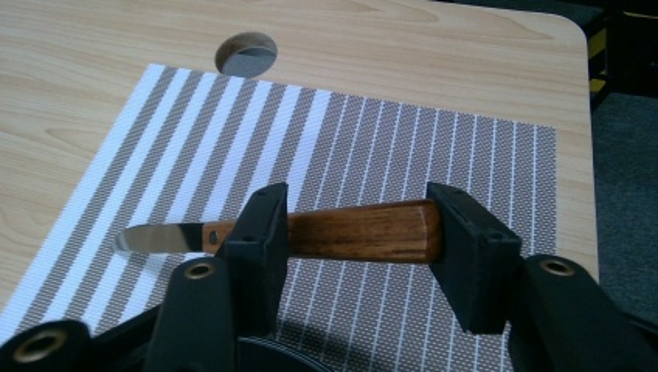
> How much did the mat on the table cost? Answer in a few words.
Can't tell from the photo.
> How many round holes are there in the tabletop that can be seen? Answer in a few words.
One hole.
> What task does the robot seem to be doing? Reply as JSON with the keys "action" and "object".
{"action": "grasping or handling", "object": "wooden-handled knife"}
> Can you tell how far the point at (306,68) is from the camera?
approximately 25.6 centimetres
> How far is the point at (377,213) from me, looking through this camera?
approximately 9.4 centimetres
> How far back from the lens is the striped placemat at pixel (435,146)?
approximately 22.4 centimetres
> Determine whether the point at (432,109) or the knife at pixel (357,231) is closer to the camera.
the knife at pixel (357,231)
